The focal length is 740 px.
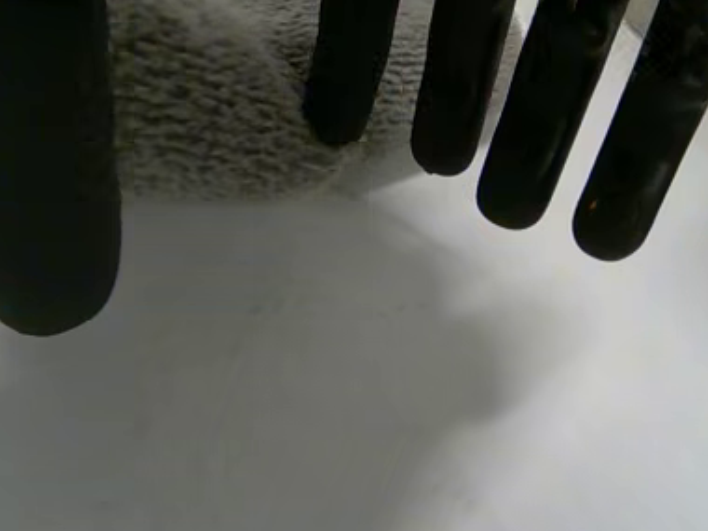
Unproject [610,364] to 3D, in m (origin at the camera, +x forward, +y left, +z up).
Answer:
(0.206, -0.073, -0.028)

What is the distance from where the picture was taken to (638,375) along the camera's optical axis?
0.211 metres

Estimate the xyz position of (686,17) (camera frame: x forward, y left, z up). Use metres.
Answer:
(0.116, -0.053, 0.039)

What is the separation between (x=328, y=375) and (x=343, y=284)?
29 mm

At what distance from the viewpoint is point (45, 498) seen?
0.100 m

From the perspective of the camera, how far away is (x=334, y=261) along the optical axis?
0.561 ft

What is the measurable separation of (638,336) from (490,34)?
12.5cm

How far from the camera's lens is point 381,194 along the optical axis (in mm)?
202

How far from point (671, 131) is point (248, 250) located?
0.086 metres

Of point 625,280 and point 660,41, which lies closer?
point 660,41

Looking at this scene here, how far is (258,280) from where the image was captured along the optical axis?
0.153 m

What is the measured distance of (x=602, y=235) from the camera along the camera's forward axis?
0.134m

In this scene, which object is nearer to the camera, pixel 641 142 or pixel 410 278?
pixel 641 142

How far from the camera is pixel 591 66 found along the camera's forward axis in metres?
0.133

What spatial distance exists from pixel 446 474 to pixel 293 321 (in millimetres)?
43

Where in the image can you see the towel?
[215, 68]

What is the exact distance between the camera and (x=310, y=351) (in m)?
0.147
